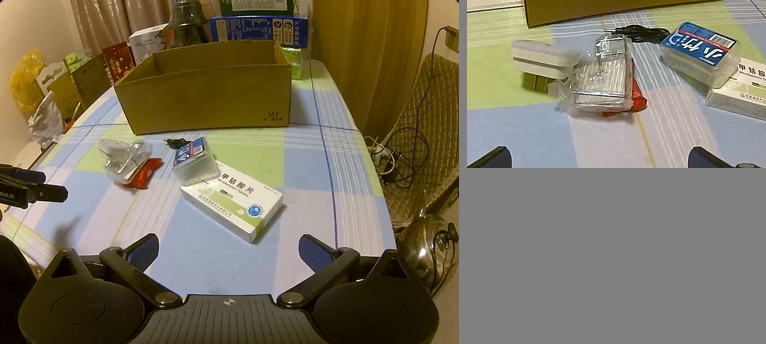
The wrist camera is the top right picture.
Width across the white charger at (540, 61), please. A rough figure will do.
Roughly 3cm
how far away is the white medicine box at (755, 91) from the camera in this shot
A rough figure will do.
Roughly 30cm
From end to end, how long is the white charger at (540, 61)? A rough figure will do.
Roughly 6cm
What's the distance to the white charger at (540, 61) from the camera position? A rough figure will do.
Roughly 25cm
